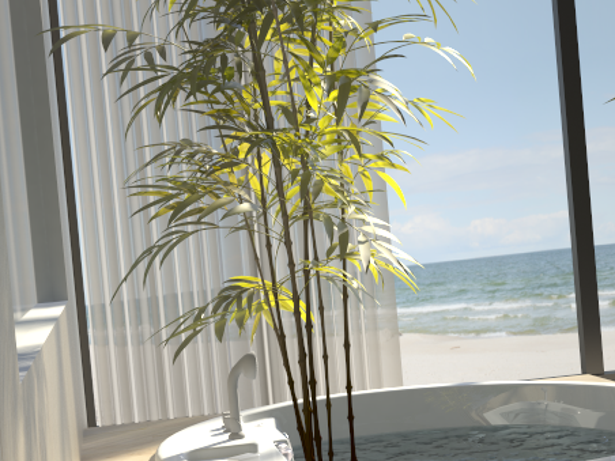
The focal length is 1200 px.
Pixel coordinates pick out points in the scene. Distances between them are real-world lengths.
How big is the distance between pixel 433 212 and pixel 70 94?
11.1 meters

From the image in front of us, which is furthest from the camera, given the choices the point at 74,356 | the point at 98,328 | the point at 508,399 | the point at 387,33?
the point at 387,33

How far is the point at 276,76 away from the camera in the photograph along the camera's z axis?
2.54 meters

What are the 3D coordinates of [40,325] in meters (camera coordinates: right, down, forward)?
(-0.58, 0.21, 2.60)

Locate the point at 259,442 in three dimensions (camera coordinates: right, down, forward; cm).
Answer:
(-14, 63, 355)

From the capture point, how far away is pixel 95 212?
14.8 feet

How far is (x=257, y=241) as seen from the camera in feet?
15.3

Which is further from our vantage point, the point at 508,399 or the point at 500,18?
the point at 500,18

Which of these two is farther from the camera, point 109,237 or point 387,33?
point 387,33

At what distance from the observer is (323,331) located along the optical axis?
216 cm

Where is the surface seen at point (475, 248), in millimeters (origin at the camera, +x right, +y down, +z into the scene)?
(2125, 228, 15383)

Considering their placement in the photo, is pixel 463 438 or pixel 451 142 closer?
pixel 463 438

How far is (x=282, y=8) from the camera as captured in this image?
86.6 inches

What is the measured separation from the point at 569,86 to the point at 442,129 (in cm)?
1044

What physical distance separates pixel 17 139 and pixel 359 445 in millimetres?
1768

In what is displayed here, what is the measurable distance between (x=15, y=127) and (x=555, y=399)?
2158 mm

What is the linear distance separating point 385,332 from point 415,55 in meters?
11.0

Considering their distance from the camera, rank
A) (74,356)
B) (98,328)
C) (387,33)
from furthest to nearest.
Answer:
1. (387,33)
2. (98,328)
3. (74,356)

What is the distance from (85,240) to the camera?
4.55 m

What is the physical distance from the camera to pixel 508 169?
15377 millimetres

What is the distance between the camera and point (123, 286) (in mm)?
4546

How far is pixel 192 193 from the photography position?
219 centimetres

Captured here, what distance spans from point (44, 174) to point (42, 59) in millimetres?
353
